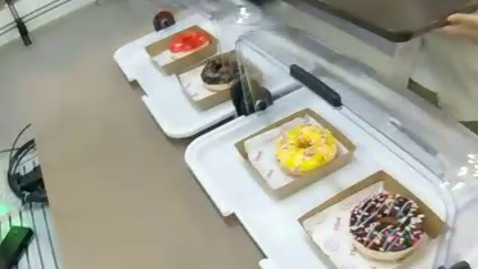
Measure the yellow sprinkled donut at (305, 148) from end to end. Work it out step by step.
Actual size: about 9.0 cm
Edges: (278, 161), (331, 135)
Size in pixels = sqrt((331 - 278)^2 + (161 - 135)^2) = 59 px
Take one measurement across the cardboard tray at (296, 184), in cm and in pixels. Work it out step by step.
Actual size: about 14.9 cm
Edges: (254, 174), (338, 129)
Size in pixels = sqrt((338 - 254)^2 + (174 - 129)^2) = 95 px
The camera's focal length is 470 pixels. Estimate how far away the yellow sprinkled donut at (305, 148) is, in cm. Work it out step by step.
Distance = focal length * actual size / size in pixels = 470 * 9.0 / 59 = 71.7 cm
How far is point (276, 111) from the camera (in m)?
0.792
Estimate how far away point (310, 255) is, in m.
0.583
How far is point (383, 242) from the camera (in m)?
0.539
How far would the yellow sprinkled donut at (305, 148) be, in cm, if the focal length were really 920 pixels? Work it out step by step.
Distance = focal length * actual size / size in pixels = 920 * 9.0 / 59 = 140.3 cm
